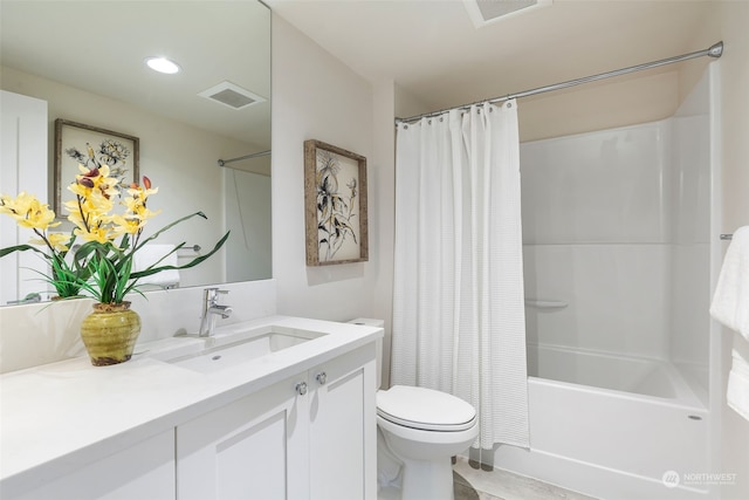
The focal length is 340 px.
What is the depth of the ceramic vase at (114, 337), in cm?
86.3
